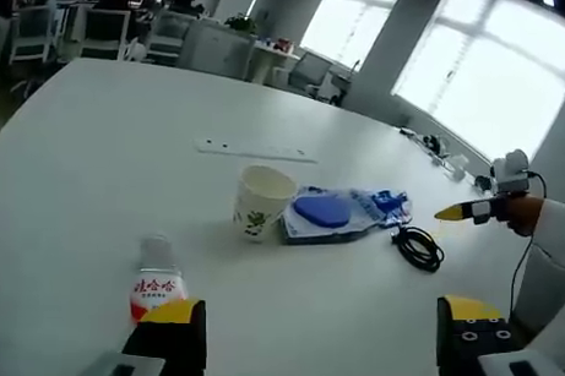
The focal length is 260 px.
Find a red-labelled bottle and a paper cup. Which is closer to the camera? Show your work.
Red-labelled bottle: pixel (158, 287), depth ~ 16.0 cm
Paper cup: pixel (261, 202), depth ~ 28.4 cm
Comparison: 16.0 < 28.4
Answer: red-labelled bottle
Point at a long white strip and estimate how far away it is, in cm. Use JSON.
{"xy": [255, 151], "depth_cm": 52.7}
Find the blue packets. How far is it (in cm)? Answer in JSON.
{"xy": [332, 213], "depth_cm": 43.4}
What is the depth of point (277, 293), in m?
0.276
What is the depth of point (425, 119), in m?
2.512
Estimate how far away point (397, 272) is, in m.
0.402
